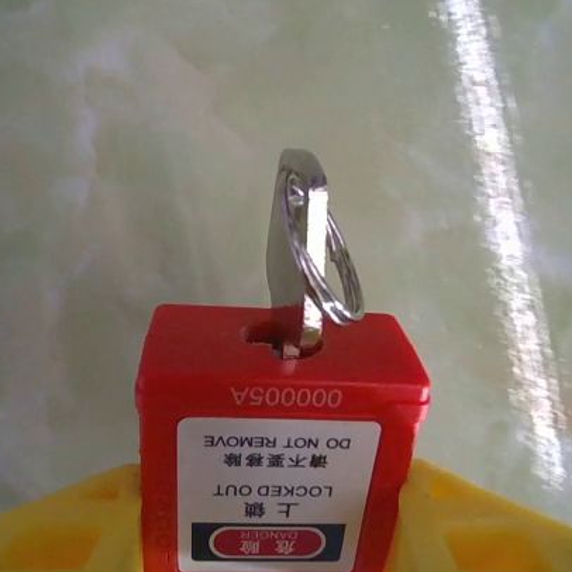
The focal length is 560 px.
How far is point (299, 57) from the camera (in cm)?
12.0
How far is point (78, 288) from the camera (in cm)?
12.6
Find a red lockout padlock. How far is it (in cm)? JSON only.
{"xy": [276, 448], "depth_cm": 7.4}
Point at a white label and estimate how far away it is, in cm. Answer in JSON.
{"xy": [274, 490], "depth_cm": 7.7}
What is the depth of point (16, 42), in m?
0.120
